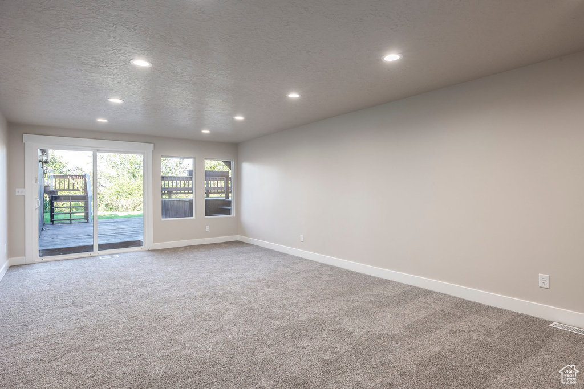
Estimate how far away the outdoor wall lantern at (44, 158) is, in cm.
564.8
